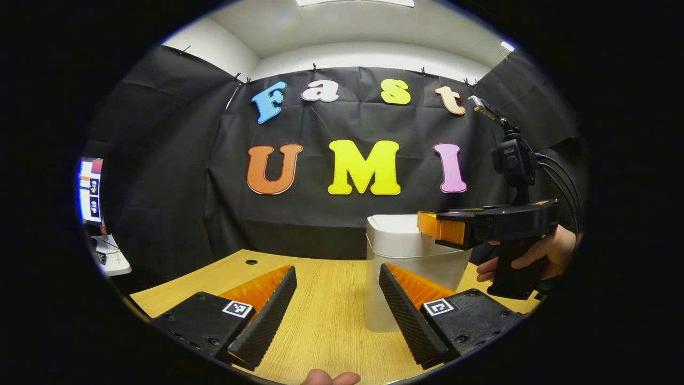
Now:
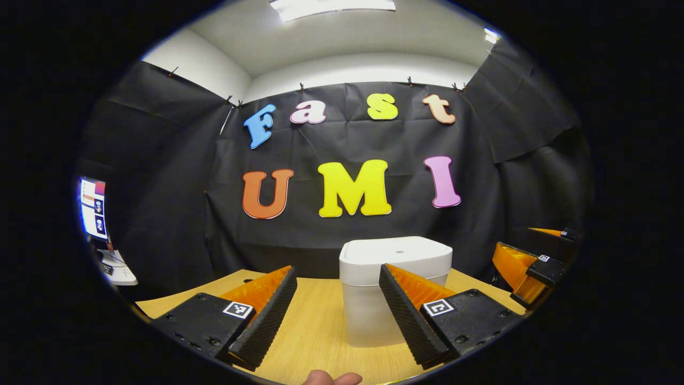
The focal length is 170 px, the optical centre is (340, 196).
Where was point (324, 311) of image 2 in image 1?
[336, 291]
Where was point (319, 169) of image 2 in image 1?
[330, 145]
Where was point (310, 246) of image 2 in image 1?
[317, 224]
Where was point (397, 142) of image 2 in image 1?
[409, 126]
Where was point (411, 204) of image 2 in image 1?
[419, 187]
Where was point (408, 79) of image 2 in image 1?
[422, 69]
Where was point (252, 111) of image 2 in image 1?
[261, 88]
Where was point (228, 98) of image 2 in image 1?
[237, 75]
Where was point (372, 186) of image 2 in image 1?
[383, 166]
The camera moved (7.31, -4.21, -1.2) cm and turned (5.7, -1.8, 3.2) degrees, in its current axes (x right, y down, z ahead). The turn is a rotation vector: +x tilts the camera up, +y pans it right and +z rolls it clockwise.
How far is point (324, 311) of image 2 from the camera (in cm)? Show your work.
In image 1: (336, 291)
Lens distortion: too large to triangulate
Depth by eye ≈ 42.9 cm
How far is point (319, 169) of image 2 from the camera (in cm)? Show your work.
In image 1: (330, 145)
Lens distortion: too large to triangulate
Depth by eye ≈ 88.5 cm
